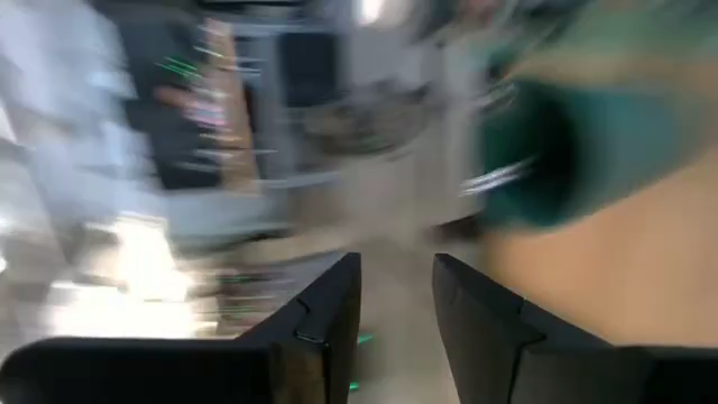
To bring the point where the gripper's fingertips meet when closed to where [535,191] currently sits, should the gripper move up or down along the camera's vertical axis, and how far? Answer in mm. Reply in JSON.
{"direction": "up", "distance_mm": 28}

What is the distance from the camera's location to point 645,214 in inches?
9.97

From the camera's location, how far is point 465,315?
0.265 ft

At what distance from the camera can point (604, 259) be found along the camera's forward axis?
0.286m

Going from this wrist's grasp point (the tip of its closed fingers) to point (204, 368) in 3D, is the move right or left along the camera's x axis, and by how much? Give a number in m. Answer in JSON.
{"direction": "left", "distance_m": 0.026}

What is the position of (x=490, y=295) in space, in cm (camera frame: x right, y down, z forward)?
(2.7, 1.9, 7.6)

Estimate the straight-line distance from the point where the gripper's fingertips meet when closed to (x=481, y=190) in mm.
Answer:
136

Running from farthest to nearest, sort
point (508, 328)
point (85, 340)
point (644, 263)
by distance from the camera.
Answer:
point (644, 263) → point (508, 328) → point (85, 340)

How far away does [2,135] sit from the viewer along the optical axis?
0.806 meters

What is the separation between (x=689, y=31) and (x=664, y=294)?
17.1cm

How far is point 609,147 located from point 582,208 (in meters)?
0.029

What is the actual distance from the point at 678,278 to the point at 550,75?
0.177 meters

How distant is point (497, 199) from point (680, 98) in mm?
125

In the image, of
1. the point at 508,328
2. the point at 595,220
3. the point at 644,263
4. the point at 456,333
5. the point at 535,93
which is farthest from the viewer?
the point at 595,220

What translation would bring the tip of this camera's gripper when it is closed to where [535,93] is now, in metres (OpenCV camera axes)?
(0.081, -0.078, 0.080)

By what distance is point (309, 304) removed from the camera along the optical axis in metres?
0.071

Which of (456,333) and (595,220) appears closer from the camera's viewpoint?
(456,333)

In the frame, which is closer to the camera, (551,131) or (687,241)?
(551,131)

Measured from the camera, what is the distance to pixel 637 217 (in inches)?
10.16

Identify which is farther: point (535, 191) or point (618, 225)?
point (618, 225)

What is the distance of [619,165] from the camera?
0.547 feet

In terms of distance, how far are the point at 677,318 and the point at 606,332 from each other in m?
0.058

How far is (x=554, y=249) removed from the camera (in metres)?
0.327

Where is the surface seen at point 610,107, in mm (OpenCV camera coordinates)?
(116, -46, 167)

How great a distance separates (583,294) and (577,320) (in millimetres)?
27

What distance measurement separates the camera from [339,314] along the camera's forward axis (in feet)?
0.223

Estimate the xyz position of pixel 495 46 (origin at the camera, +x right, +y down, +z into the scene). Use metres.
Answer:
(0.099, -0.119, 0.270)
